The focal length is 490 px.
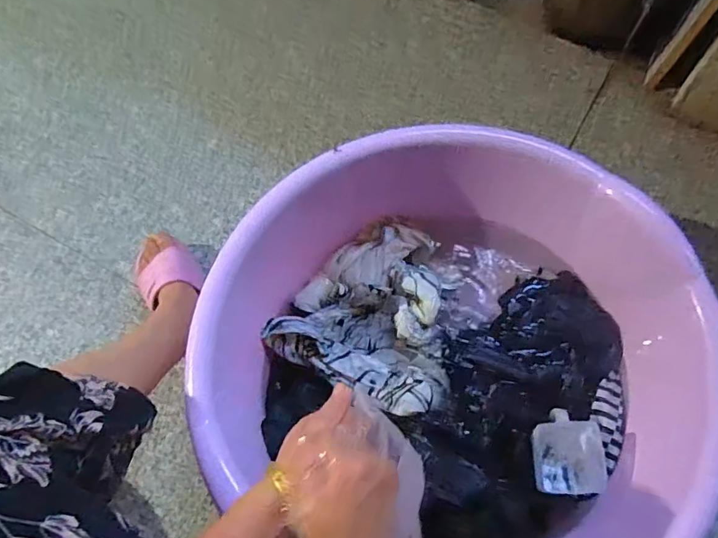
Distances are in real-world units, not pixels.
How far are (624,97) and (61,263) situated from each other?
3.356 ft

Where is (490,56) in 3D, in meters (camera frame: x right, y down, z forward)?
(0.252, -0.398, 0.976)

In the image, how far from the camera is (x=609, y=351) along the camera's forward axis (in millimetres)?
640

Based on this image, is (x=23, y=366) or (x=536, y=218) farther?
(x=536, y=218)

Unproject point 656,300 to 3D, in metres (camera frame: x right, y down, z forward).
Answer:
(0.359, 0.039, 0.583)

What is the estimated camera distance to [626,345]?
0.631 m

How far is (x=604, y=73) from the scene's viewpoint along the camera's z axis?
3.124 feet

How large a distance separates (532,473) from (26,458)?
0.529 meters

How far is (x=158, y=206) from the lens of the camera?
855mm

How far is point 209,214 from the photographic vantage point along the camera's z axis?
0.848 metres

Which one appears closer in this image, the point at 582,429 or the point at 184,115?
the point at 582,429

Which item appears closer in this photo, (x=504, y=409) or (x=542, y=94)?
(x=504, y=409)

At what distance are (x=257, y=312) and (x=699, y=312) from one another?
51.3cm

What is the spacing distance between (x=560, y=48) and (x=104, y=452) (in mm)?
1004

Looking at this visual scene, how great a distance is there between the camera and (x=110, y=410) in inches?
19.34

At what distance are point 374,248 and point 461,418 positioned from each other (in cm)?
26.6

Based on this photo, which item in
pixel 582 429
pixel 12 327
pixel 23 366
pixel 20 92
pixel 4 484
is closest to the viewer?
pixel 4 484

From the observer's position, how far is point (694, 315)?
1.757 ft

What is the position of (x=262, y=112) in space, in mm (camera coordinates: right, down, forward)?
(-172, -278, 932)

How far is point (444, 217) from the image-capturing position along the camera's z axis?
0.712 m

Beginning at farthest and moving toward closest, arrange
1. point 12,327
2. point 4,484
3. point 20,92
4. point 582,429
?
1. point 20,92
2. point 12,327
3. point 582,429
4. point 4,484

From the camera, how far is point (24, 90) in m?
0.977

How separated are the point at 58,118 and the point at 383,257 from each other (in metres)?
0.672
